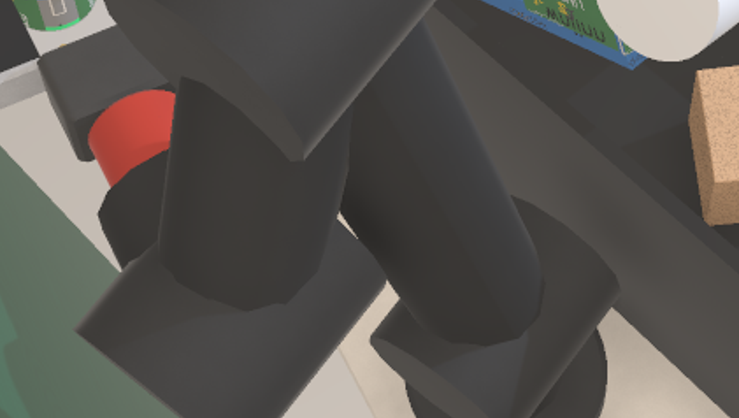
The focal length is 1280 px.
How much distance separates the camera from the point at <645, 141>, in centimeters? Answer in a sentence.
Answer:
The z-distance from the camera to the point at <645, 141> is 91.8 centimetres.
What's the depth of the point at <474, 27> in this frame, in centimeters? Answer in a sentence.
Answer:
The depth of the point at <474, 27> is 72.5 centimetres.
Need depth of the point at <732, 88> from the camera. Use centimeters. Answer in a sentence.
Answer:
Relative to the camera, the point at <732, 88> sits at a depth of 84.4 centimetres.
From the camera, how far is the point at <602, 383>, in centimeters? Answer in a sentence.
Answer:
The distance between the lens and the point at <602, 383> is 82.3 centimetres.
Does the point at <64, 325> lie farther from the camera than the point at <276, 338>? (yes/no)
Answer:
yes
